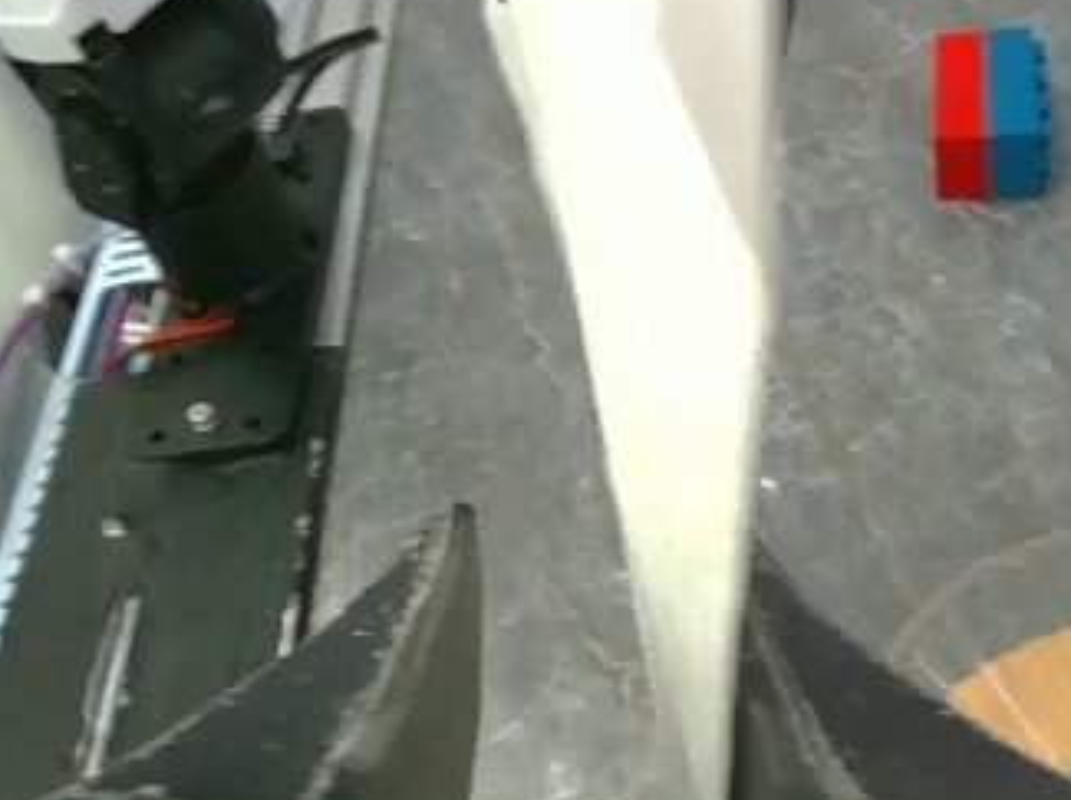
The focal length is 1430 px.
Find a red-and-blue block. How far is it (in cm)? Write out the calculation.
Position in the image: (986, 60)
Endpoints: (993, 31), (993, 199)
Span in the image = 199 - 31 = 168 px
Actual span ≈ 6.8 cm
Depth = focal length × actual span / span in the image = 1430 × 6.8 / 168 = 57.9 cm
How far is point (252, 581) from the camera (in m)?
0.505
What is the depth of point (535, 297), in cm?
56.7
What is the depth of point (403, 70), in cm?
69.1
